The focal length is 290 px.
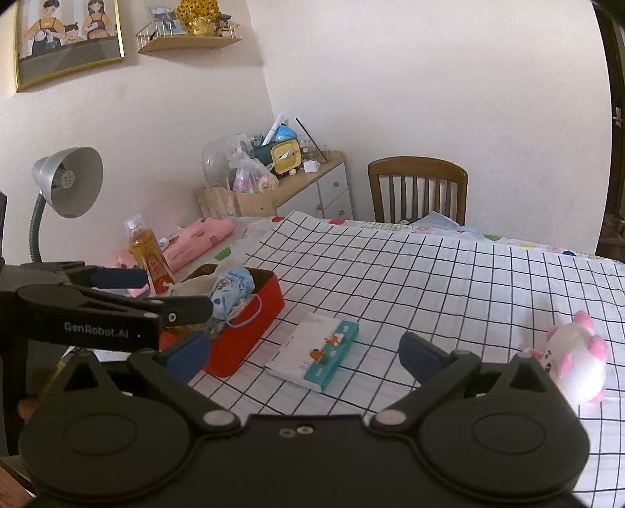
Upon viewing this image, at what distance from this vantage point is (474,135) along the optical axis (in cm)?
95.2

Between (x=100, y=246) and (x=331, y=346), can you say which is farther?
(x=100, y=246)

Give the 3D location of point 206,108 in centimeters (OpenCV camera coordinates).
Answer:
(-39.4, -63.2, 98.4)

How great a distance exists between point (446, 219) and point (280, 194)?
65.9 centimetres

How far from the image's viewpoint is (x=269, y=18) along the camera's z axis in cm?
102.5

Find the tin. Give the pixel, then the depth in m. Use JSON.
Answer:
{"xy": [250, 332], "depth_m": 0.419}

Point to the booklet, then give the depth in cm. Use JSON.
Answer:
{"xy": [313, 356], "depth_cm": 35.9}

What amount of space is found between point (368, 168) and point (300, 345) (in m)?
1.016

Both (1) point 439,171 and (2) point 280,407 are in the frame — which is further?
(1) point 439,171

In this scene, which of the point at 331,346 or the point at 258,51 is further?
the point at 258,51

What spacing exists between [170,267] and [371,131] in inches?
39.41

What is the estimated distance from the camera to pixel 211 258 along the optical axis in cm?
71.9

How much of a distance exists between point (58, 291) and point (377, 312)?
408mm

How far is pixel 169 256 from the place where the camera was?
0.759 meters

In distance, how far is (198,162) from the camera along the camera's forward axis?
3.304 feet

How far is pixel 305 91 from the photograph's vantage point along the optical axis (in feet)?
3.926

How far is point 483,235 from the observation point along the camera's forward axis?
548 mm

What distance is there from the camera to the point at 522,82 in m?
0.714

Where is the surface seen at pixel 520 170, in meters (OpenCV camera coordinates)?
(0.891, -0.399, 0.917)
